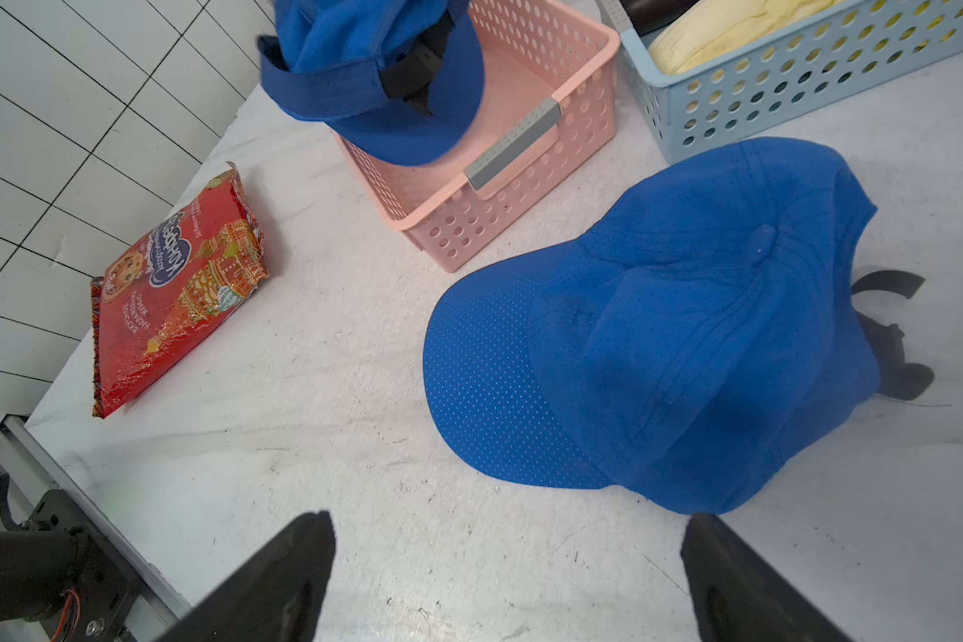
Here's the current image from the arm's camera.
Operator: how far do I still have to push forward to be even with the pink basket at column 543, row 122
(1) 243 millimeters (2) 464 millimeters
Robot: (1)
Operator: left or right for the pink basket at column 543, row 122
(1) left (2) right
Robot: (2)
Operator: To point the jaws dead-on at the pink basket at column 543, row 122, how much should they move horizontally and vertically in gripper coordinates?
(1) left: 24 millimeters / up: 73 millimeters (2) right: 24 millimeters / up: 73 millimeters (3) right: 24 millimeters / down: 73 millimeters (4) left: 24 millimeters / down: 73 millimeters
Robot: (2)
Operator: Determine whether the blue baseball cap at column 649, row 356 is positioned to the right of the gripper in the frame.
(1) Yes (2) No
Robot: (1)
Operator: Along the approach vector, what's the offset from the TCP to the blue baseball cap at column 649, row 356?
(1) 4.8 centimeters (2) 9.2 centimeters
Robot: (2)
